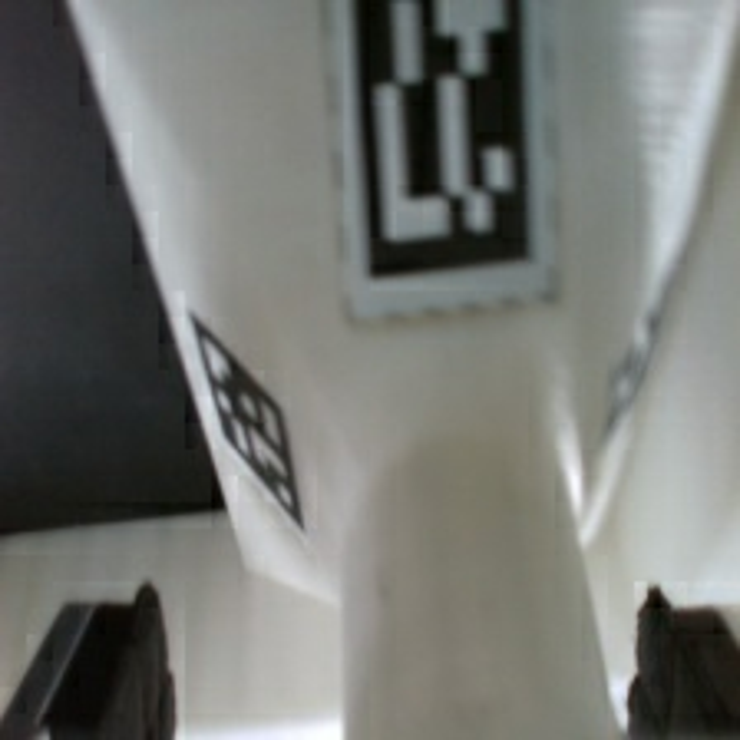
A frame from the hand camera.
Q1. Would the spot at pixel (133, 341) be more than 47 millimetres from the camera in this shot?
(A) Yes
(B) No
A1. (A)

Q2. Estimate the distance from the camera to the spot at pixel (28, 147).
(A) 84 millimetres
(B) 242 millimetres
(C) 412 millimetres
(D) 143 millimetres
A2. (A)

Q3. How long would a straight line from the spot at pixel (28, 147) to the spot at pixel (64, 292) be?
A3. 19 millimetres

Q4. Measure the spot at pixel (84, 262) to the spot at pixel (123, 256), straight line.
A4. 7 millimetres

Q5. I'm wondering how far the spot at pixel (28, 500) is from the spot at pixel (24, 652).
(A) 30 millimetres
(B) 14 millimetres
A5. (A)

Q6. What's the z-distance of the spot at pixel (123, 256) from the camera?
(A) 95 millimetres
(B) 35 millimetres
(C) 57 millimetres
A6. (A)

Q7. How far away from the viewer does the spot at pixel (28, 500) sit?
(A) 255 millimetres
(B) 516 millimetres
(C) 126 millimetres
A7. (C)

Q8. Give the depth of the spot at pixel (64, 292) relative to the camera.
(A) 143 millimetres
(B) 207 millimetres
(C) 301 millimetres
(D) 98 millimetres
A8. (D)

